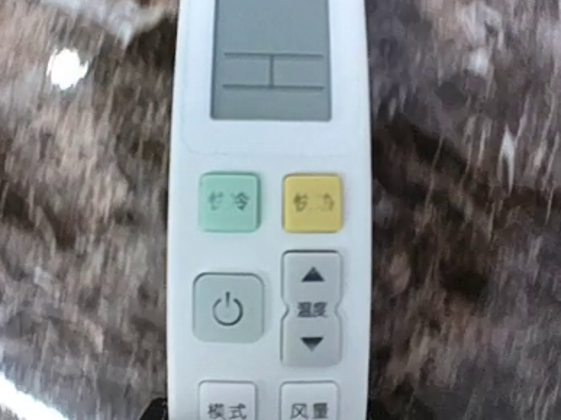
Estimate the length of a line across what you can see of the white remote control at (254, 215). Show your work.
Real size ≈ 3.4 cm
Opposite edges: (168, 215), (370, 215)
Size in pixels = 370 − 168 = 202 px
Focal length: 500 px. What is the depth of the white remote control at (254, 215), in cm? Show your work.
Distance = focal length × real size / size in pixels = 500 × 3.4 / 202 = 8.4 cm
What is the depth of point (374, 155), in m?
0.109
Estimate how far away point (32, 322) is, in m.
0.112
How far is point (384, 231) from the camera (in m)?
0.109
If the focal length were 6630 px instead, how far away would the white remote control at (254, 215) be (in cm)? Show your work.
Distance = focal length × real size / size in pixels = 6630 × 3.4 / 202 = 111.6 cm
